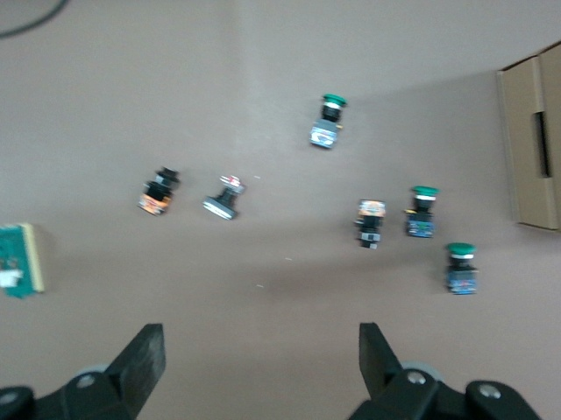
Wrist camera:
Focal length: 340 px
closest between the cardboard box near <530, 140> and the surface at <437, 323>: the cardboard box near <530, 140>
the surface at <115, 203> depth value: 57.4 centimetres
depth to the surface at <411, 63>: 52.5 centimetres
camera-to-surface at <452, 114> distance: 53.0 centimetres
depth of the surface at <372, 171>: 54.7 centimetres
camera range to the surface at <35, 139>: 56.8 centimetres
the surface at <76, 68> depth (from camera): 55.1 centimetres
